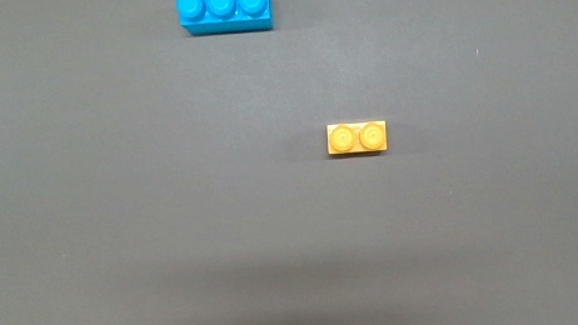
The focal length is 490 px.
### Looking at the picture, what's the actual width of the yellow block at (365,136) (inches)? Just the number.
1.3

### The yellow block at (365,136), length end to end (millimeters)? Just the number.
61

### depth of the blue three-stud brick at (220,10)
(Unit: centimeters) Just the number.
49.0

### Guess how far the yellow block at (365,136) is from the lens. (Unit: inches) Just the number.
20.3

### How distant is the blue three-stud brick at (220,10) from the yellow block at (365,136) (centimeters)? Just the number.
19.6

